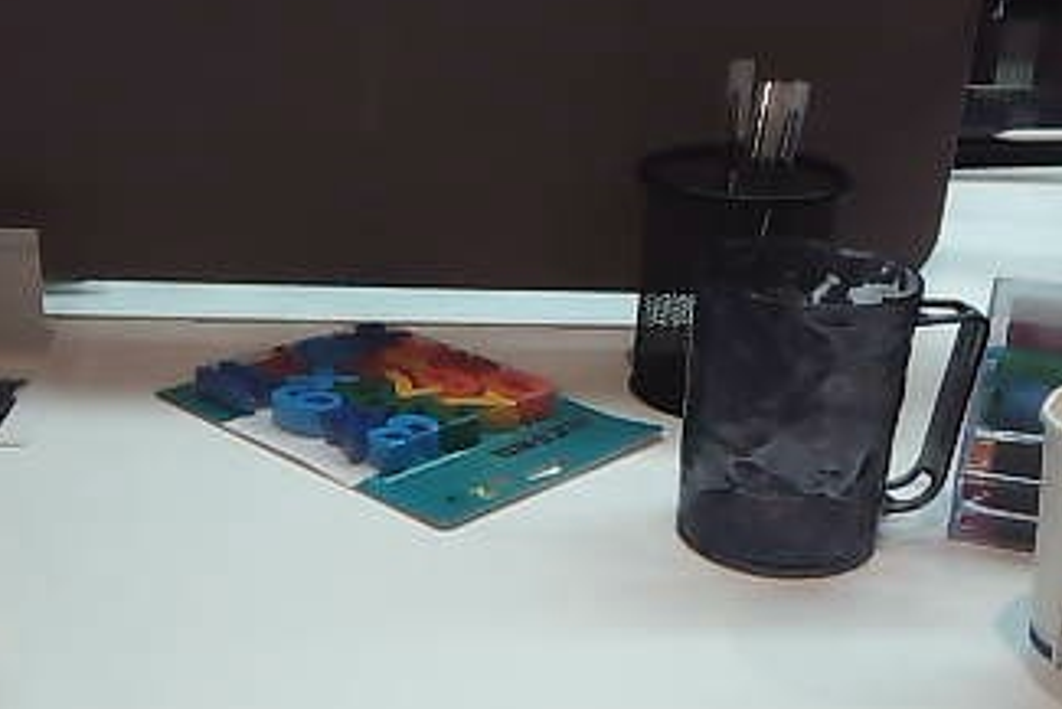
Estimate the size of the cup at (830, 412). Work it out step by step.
True size: about 11.8 cm
Endpoints: (812, 573), (849, 252)
Apparent size = sqrt((849 - 812)^2 + (573 - 252)^2) = 323 px
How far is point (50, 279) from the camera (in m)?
0.70
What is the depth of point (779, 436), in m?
0.49
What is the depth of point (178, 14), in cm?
64.2
